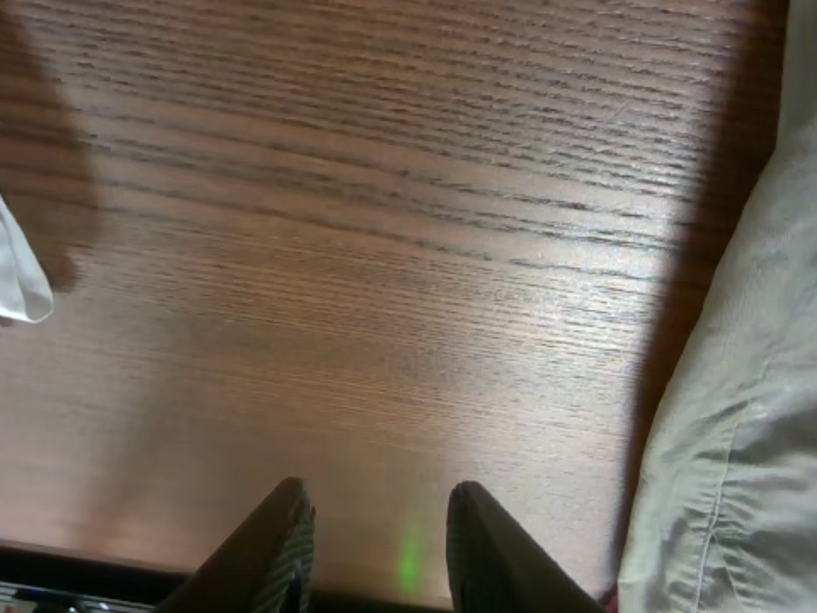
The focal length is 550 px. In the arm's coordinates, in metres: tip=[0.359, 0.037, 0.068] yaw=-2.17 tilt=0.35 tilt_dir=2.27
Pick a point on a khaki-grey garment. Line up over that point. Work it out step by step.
Khaki-grey garment: pixel (809, 341)
Where the gripper would land: (407, 236)
Offset right in the picture ≈ 0.114 m
Offset up in the picture ≈ -0.021 m
Picture right, in the arm's axes = (cos(yaw), sin(yaw)) = (cos(-2.17), sin(-2.17)) = (-0.564, -0.826)
Picture up, in the arm's axes = (-sin(yaw), cos(yaw)) = (0.826, -0.564)
Move = offset right × picture right + offset up × picture up = 0.114 × (-0.564, -0.826) + (-0.021) × (0.826, -0.564) = (-0.082, -0.082) m
Goal = tip + move = (0.359, 0.037) + (-0.082, -0.082) = (0.277, -0.045) m
Length of the move = √((-0.082)² + (-0.082)²) = 0.116 m
Lined up to begin with (within 0.02 m)? 0.116 ≥ 0.02, so no
